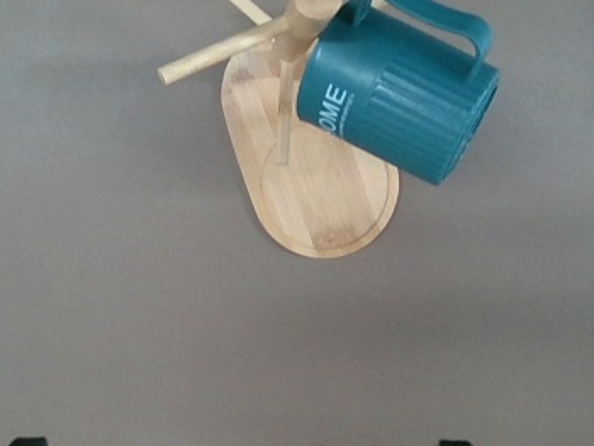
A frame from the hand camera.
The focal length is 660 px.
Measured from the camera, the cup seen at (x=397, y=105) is 36.2 cm away.
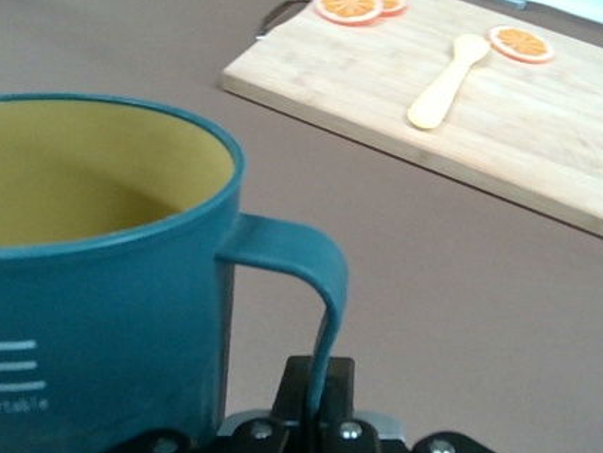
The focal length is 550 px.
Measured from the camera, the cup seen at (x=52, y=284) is 9.1 cm away.
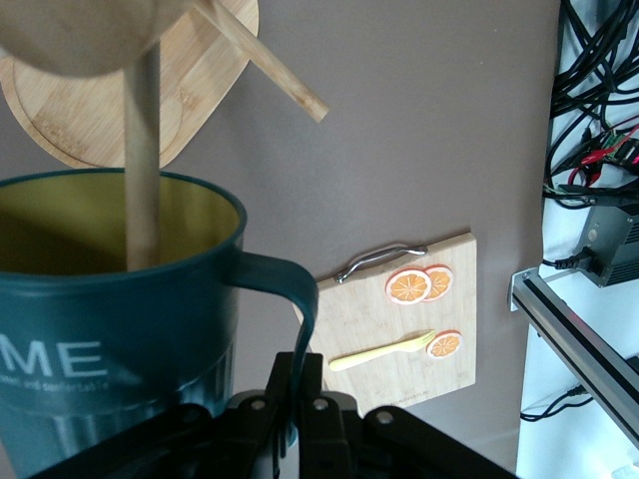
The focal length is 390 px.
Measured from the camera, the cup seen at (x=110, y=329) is 9.3 cm away.
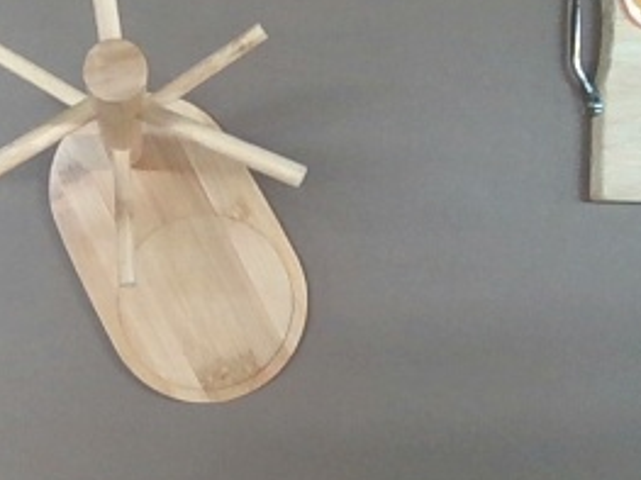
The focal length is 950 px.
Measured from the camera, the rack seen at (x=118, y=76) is 34.9 cm away.
